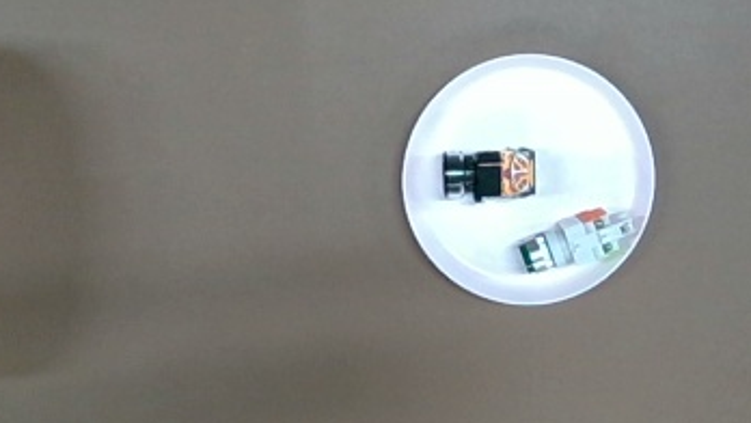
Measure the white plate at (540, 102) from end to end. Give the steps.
Physical size ~ 18.6 cm
Edge pixels: (439, 269), (618, 90)
Size in pixels = sqrt((618 - 439)**2 + (269 - 90)**2) = 253 px
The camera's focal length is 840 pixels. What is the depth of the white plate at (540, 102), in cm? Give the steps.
Distance = focal length * physical size / size in pixels = 840 * 18.6 / 253 = 61.8 cm
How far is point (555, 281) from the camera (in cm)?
62.3
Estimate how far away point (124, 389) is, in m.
0.655
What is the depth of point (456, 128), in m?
0.621
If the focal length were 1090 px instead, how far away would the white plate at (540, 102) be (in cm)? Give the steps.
Distance = focal length * physical size / size in pixels = 1090 * 18.6 / 253 = 80.1 cm
